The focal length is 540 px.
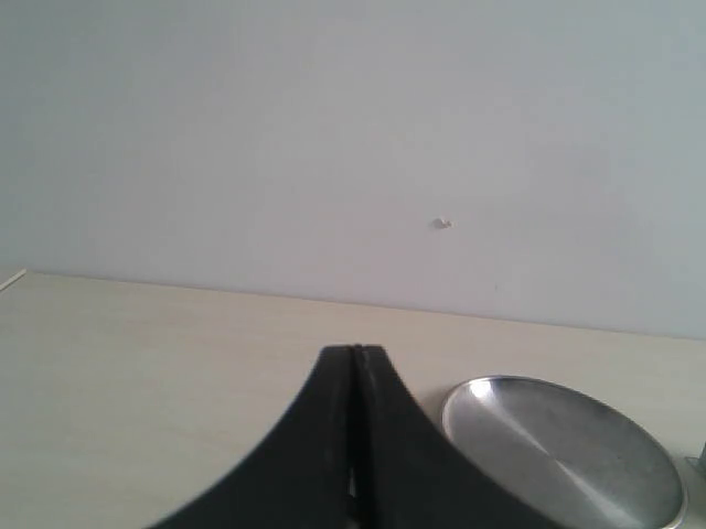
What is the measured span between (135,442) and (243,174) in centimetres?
32.7

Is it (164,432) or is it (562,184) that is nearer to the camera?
(164,432)

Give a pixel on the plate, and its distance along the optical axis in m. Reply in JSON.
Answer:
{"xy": [563, 452], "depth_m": 0.475}

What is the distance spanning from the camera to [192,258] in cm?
69.1

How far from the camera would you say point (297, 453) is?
7.5 cm

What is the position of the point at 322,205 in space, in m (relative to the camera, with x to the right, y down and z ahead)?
(-0.035, -0.042, 0.665)

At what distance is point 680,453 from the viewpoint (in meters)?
0.498

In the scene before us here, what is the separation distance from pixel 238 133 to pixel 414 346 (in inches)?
12.55

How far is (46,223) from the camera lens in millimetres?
671

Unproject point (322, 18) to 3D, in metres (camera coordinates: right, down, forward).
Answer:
(-0.030, -0.235, 0.580)

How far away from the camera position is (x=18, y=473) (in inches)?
15.05

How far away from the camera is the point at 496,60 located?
0.600 metres

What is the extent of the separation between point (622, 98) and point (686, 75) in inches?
2.80

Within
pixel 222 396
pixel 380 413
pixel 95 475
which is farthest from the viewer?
pixel 222 396

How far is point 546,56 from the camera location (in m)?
0.600

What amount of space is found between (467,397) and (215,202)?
0.367 meters

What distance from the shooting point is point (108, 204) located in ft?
2.173

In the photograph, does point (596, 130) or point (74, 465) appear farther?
point (596, 130)
